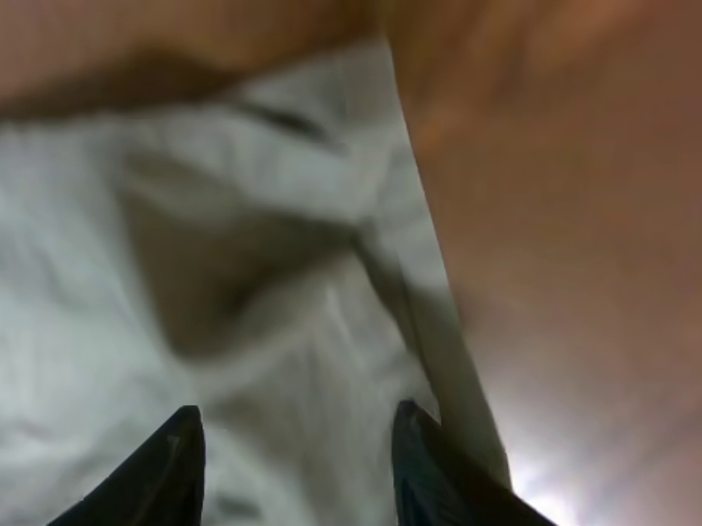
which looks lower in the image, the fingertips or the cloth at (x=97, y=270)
the fingertips

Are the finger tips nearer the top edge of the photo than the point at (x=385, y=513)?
yes

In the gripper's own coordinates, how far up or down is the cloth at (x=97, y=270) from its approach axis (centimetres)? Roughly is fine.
down by 3 cm

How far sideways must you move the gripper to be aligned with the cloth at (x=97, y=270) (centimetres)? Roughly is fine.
left by 10 cm

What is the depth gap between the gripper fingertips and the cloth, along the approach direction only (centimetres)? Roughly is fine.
~15 cm

